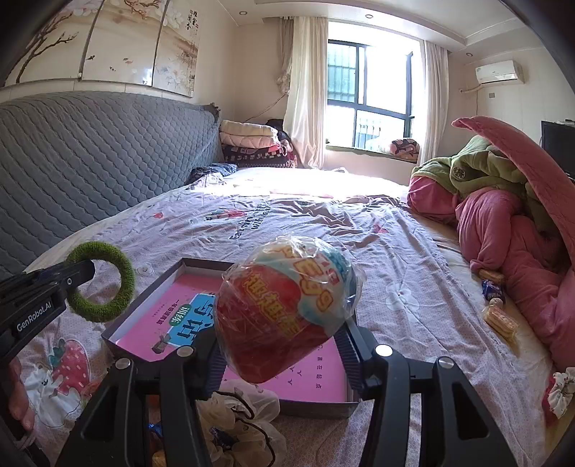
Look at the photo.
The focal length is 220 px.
Which of point x=350, y=115 and point x=470, y=221 is the camera farther from?
[a] point x=470, y=221 [b] point x=350, y=115
Answer:
b
Please tell me the depth of point x=256, y=398 as seen from the camera.
[a] 26.8 cm [b] 6.6 cm [c] 13.3 cm
Answer:
c
From the camera, how far is point x=415, y=215?
[a] 48.7 cm [b] 77.7 cm
Answer:
b
How far are point x=470, y=221 and point x=350, y=115 from each other?
[a] 318.9 cm [b] 184.4 cm
Answer:
a
Say the depth of point x=174, y=91.
[a] 119.9 cm [b] 28.3 cm [c] 58.2 cm
Answer:
a
Tell me if point x=304, y=209 is nearer to the camera than 39 cm.
[a] Yes [b] No
Answer:
b
what is distance between point x=415, y=215 and point x=174, y=91
[a] 812.8 cm [b] 1727.1 cm [c] 180.0 cm [d] 382.5 cm
Answer:
c
